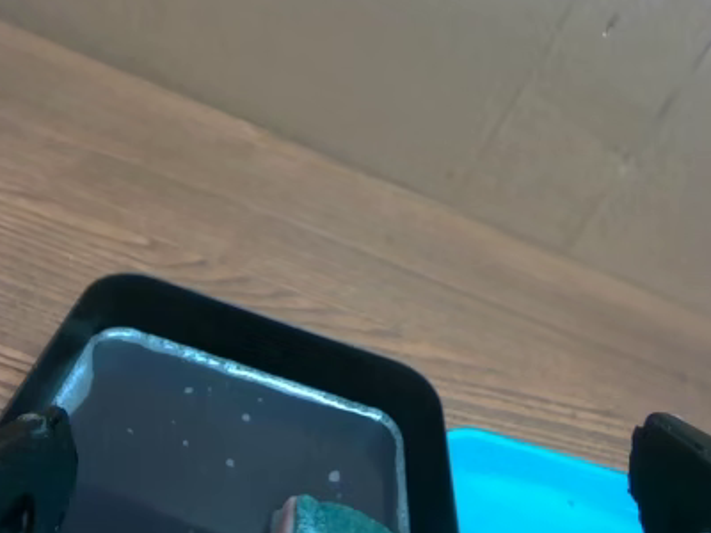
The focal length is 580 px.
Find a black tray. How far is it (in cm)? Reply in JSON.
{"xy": [189, 473], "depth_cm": 25.1}
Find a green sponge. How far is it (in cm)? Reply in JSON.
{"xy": [315, 526], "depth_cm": 22.8}
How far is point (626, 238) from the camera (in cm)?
65.9
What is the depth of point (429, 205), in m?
0.619
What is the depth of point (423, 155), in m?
0.620
